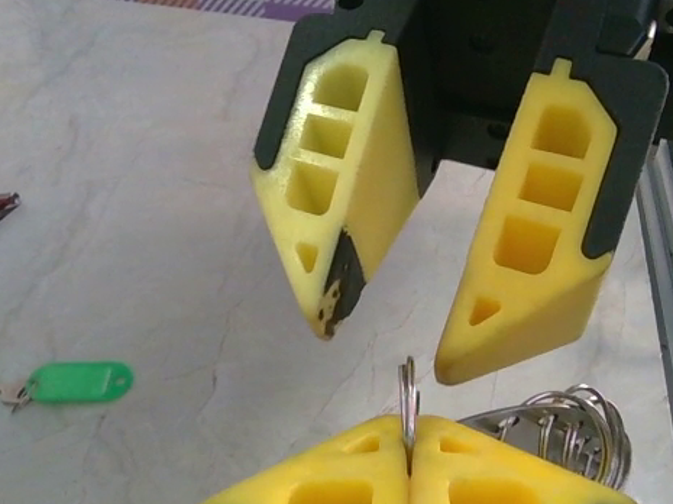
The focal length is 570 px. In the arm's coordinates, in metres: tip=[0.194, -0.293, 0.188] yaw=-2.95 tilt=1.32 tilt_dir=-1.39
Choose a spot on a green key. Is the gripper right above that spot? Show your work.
Green key: at (71, 381)
Where the gripper would land: below the image
Gap right in the image ≈ -0.164 m
Gap up in the image ≈ 0.120 m
Image right, in the arm's axes = (cos(yaw), sin(yaw)) = (cos(-2.95), sin(-2.95)) = (-0.982, -0.190)
Image up, in the arm's axes = (-sin(yaw), cos(yaw)) = (0.190, -0.982)
Move = gap right · image right + gap up · image up = -0.164 · (-0.982, -0.190) + 0.120 · (0.190, -0.982) = (0.184, -0.087) m
Goal = tip + move = (0.194, -0.293) + (0.184, -0.087) = (0.378, -0.380) m
Length of the move = √(0.184² + (-0.087)²) = 0.204 m
Lined up (within 0.02 m)? 0.204 ≥ 0.02, so no
